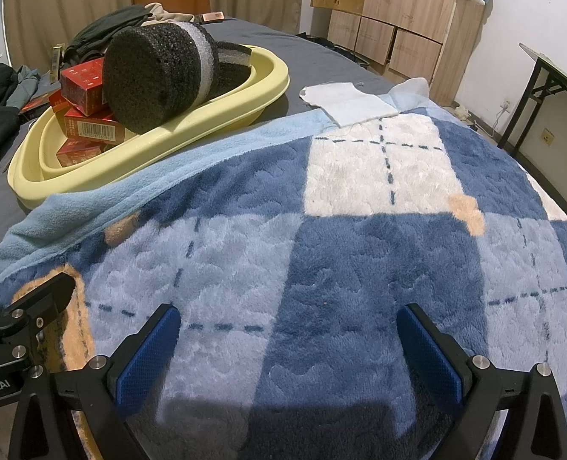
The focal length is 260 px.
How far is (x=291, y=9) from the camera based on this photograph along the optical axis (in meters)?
1.574

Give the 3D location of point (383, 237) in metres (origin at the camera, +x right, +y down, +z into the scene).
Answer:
(0.051, 0.003, 0.130)

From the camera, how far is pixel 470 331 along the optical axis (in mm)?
95

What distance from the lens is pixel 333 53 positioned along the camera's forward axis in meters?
0.342

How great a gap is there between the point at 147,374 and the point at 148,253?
7.1cm

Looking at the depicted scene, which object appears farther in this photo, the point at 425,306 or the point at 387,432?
the point at 425,306

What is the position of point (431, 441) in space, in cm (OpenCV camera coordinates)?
(5.9, 8.4, 6.8)

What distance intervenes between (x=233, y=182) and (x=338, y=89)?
164mm

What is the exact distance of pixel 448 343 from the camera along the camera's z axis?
0.075 metres

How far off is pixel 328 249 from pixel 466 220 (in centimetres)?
9.3

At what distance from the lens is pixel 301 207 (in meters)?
0.143

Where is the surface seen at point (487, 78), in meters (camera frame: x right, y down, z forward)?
(1.372, -1.045, 1.178)

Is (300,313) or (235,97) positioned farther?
(235,97)

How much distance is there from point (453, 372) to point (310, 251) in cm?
8.3

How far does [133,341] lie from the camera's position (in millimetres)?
75

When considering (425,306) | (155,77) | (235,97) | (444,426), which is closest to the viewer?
(444,426)

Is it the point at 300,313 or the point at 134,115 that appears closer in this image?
the point at 300,313

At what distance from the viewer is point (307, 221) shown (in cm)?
13.8

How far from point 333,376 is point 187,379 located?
0.058 meters

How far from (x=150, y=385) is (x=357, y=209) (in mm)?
129

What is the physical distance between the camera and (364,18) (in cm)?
140.4

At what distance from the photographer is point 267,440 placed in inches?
3.00

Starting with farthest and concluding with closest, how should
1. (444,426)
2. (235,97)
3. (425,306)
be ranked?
1. (235,97)
2. (425,306)
3. (444,426)
